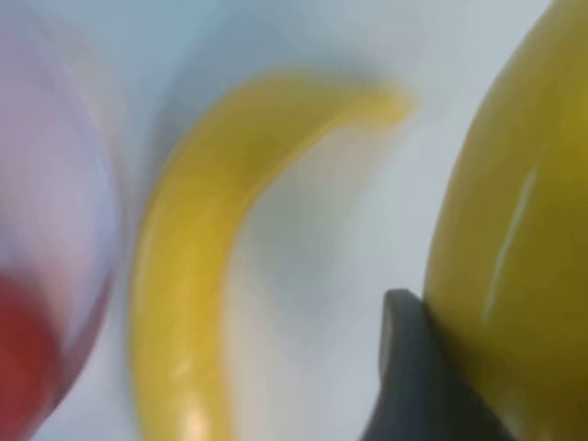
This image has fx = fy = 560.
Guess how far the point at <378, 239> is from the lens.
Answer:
0.22m
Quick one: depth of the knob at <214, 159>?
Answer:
Knob not visible
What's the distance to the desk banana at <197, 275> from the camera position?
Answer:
0.20m
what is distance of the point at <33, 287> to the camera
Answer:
0.24m
